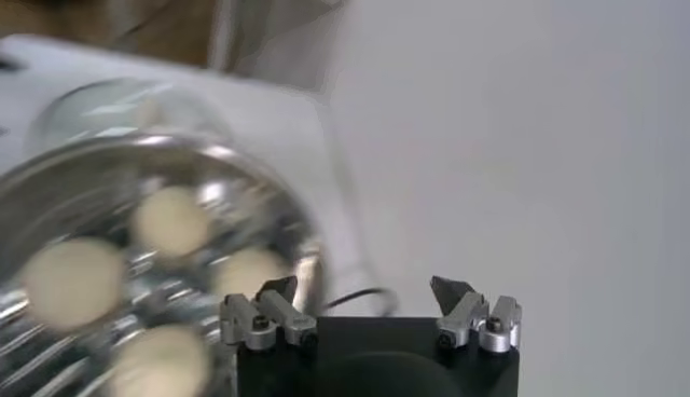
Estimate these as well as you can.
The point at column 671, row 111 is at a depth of twenty-six centimetres.
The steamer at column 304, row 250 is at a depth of thirty-seven centimetres.
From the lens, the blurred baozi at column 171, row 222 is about thirty-six centimetres away.
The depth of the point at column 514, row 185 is thirty-eight centimetres.
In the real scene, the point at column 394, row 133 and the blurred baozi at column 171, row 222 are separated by thirty-eight centimetres, point to point.
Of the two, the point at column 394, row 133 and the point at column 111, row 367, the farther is the point at column 394, row 133.
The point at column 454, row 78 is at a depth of forty-eight centimetres.
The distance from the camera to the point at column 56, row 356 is thirty centimetres.
